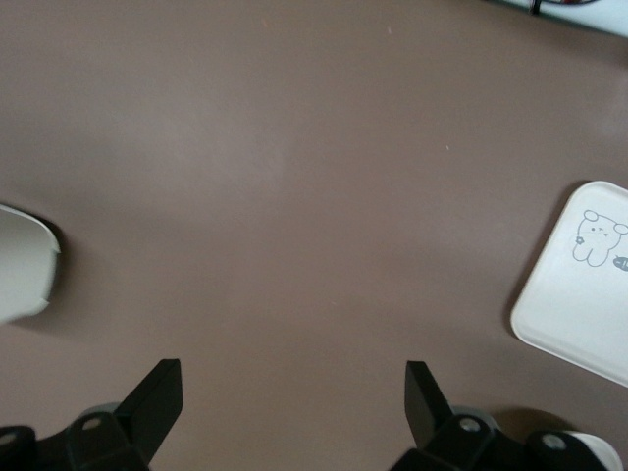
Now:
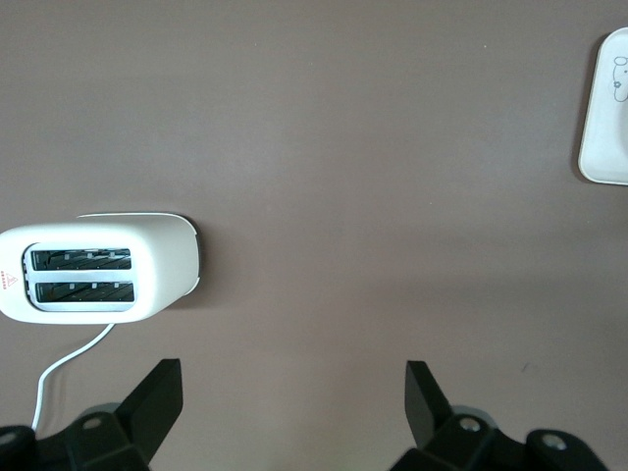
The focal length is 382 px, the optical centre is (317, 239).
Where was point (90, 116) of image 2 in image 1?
out of view
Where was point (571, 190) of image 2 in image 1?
[495, 340]
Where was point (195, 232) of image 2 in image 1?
[58, 249]
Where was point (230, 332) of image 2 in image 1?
[67, 368]
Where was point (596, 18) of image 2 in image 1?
[577, 159]
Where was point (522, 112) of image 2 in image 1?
[467, 235]
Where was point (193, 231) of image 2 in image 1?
[55, 248]
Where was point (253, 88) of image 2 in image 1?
[173, 106]
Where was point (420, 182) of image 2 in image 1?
[328, 274]
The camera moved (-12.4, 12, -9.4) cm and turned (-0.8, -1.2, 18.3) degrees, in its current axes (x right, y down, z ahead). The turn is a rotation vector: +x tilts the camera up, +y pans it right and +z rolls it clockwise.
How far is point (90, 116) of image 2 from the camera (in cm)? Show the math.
Match in image 1: out of view, so can't triangulate
Depth ~ 60.3 cm
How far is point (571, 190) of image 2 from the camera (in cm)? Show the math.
Match in image 1: (495, 340)
Lens distortion: small
With the camera's turn undone = (495, 340) rotated by (0.8, 1.2, -18.3) degrees = (526, 273)
Shift in y = 273 - 190 = 83 px
Pixels from centre = 273 - 239 = 34 px
Depth = (focal length * move down - pixels from centre * move ahead) / shift = (382 * 12 - 34 * (-9.4)) / 83 = (4584 - (-319.6)) / 83 = 4903.6 / 83 = 59.1 cm
